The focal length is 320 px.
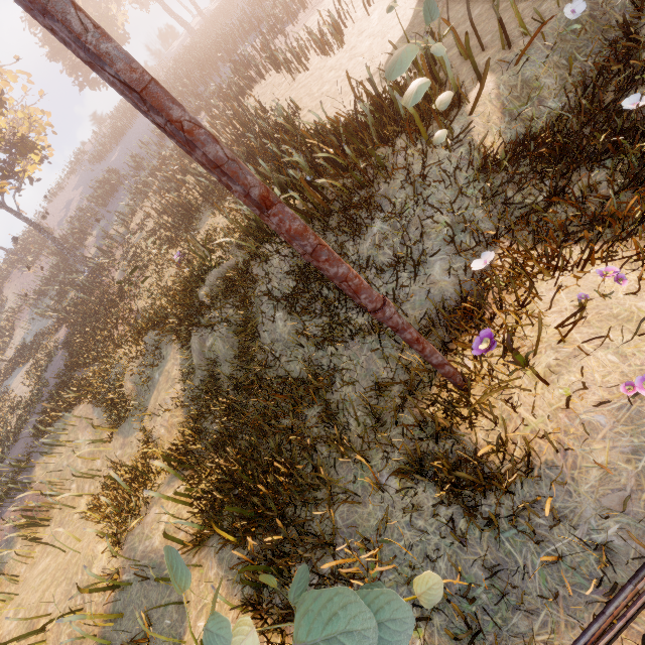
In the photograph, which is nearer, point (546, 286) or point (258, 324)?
point (546, 286)

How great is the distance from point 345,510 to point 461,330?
111 inches

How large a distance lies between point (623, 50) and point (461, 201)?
109 inches

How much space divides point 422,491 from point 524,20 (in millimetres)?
7744

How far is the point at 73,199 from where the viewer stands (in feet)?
131

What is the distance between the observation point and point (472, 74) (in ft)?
19.6

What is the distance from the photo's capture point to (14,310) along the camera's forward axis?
3061 cm

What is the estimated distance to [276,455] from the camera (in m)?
5.19

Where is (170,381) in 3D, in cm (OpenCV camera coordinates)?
(-476, 185, 1012)

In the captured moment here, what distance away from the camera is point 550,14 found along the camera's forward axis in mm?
5121

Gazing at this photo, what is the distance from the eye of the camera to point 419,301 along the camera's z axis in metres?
5.11

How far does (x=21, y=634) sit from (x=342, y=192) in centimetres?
1197

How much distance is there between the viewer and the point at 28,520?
10.8m

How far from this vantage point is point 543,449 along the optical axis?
115 inches

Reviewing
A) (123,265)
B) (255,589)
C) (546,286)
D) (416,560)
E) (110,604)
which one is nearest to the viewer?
(416,560)

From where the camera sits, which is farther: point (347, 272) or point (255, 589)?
point (255, 589)

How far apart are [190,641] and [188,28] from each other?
207 feet

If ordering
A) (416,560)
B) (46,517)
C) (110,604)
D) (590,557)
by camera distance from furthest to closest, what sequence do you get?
(46,517)
(110,604)
(416,560)
(590,557)

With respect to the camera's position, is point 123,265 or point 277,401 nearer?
point 277,401

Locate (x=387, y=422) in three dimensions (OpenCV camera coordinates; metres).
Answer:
(0.88, 1.36, 4.39)

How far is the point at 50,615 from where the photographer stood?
23.4ft

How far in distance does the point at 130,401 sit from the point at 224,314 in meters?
5.87

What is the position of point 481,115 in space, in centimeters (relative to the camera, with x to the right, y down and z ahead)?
(254, -332, 517)
